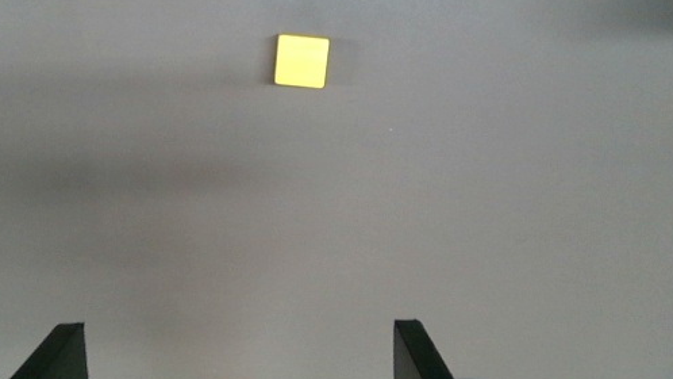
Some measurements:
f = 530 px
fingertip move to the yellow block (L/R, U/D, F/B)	2 inches to the right; 4 inches up; 15 inches forward
